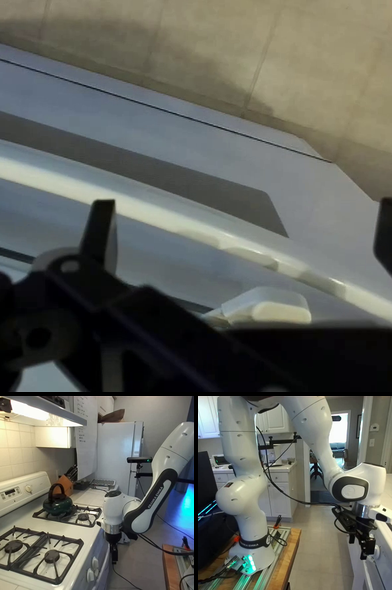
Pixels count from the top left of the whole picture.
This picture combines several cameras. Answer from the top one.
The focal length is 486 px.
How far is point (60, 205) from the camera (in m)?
0.36
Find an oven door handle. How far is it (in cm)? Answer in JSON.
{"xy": [48, 179], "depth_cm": 28.1}
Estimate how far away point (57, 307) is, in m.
0.11
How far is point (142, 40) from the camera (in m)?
1.05
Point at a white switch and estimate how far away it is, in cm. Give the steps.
Location: (270, 305)
Edges: (218, 307), (308, 304)
Size in the image = √((308 − 218)² + (307 − 304)²) = 90 px
Actual size ≈ 4.7 cm
Distance from the camera = focal length × actual size ÷ size in the image = 486 × 4.7 ÷ 90 = 25.4 cm
